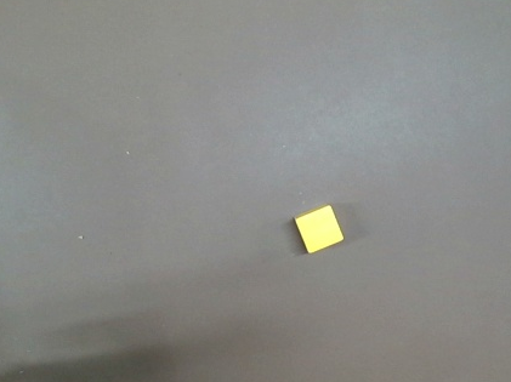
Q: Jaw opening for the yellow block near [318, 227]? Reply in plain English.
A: I'd put it at 54 millimetres.
